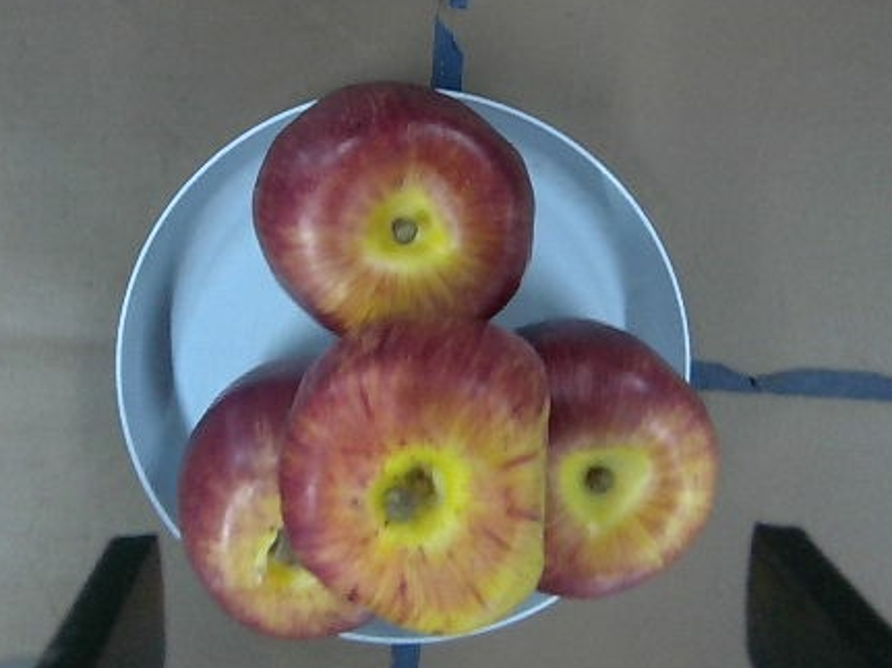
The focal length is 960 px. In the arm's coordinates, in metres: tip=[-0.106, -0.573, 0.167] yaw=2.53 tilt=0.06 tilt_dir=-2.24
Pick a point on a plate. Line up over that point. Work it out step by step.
Plate: at (205, 311)
Spot straight below the gripper: (437, 477)
Error right in the image ≈ -0.070 m
Error up in the image ≈ 0.018 m
Image right, in the arm's axes = (cos(yaw), sin(yaw)) = (cos(2.53), sin(2.53)) = (-0.819, 0.574)
Image up, in the arm's axes = (-sin(yaw), cos(yaw)) = (-0.574, -0.819)
Move = error right * image right + error up * image up = -0.070 * (-0.819, 0.574) + 0.018 * (-0.574, -0.819) = (0.047, -0.055) m
Target = tip + move = (-0.106, -0.573) + (0.047, -0.055) = (-0.059, -0.628) m
Distance to move = sqrt(0.047^2 + (-0.055)^2) = 0.072 m
Lined up already (within 0.02 m)? 0.072 >= 0.02, so no
